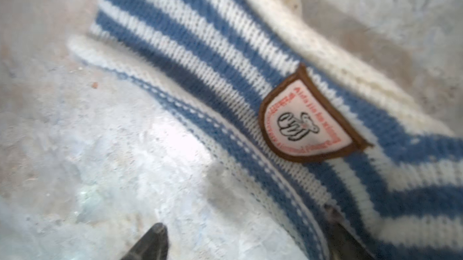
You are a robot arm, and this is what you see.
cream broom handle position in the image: no cream broom handle in view
